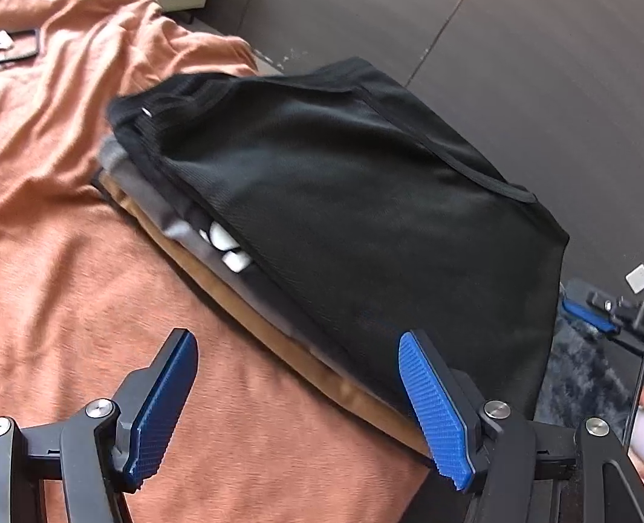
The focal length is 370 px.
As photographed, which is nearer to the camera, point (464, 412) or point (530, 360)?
point (464, 412)

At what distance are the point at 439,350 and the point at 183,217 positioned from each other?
0.538 feet

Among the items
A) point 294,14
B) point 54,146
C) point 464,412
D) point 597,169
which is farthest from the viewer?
point 294,14

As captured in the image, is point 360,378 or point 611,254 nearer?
point 360,378

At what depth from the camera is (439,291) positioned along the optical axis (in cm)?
20.9

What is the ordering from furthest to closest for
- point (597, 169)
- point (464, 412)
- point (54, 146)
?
point (597, 169)
point (54, 146)
point (464, 412)

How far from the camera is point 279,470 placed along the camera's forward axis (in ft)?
0.649

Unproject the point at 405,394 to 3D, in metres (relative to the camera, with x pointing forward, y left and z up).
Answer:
(0.181, -0.044, -0.069)

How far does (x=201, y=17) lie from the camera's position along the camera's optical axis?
124.1 centimetres

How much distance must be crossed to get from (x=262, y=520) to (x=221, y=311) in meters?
0.138

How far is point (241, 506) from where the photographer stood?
176mm

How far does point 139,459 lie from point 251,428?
0.156 metres

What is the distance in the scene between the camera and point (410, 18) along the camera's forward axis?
2.926 ft

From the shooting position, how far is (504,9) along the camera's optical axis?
29.05 inches

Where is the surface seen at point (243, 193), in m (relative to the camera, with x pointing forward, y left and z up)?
(0.197, 0.042, 0.037)

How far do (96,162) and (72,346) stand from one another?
14.8 centimetres

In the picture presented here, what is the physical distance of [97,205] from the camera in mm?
235

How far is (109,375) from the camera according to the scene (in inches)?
7.23

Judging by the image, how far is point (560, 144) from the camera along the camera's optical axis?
0.866 m

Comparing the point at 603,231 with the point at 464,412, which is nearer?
the point at 464,412

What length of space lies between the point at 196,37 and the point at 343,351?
41.7 cm

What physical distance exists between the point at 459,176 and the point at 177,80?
0.792ft

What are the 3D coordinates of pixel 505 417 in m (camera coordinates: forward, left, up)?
(0.073, -0.043, -0.037)
